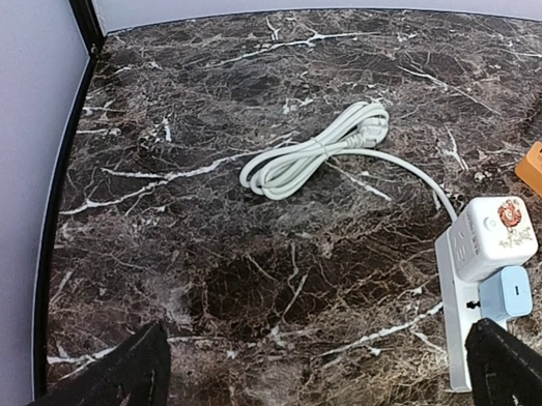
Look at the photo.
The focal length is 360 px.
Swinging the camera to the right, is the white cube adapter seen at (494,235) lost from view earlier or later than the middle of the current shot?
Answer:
Later.
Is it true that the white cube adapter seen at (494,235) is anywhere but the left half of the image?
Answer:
Yes.
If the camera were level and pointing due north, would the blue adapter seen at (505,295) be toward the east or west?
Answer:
East.
